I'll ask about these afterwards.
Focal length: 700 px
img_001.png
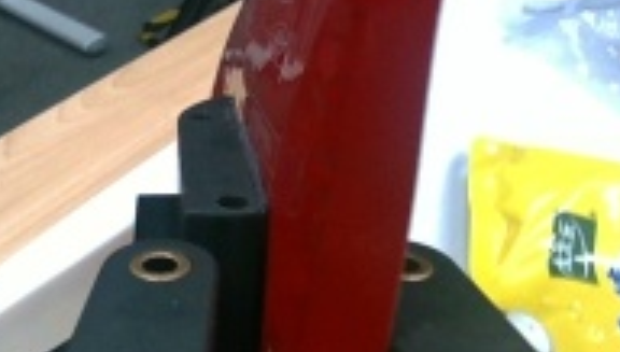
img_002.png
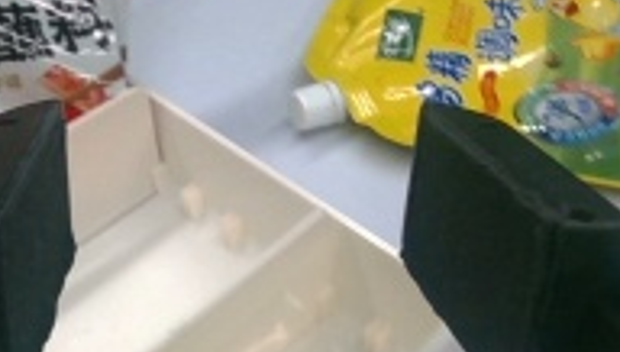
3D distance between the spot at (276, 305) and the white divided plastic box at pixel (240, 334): 1.6 centimeters
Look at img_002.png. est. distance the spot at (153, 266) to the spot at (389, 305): 10.5 centimeters
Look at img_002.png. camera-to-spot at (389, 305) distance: 23.5 centimeters
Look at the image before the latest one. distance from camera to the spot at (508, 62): 46.8 centimeters
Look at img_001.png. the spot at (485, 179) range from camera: 34.3 centimeters
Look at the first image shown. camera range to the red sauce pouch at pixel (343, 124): 6.4 centimeters
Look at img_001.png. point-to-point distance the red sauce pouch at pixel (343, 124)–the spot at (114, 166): 33.0 centimeters
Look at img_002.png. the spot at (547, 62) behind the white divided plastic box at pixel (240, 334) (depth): 11.9 centimeters
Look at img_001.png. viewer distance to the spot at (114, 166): 37.6 centimeters
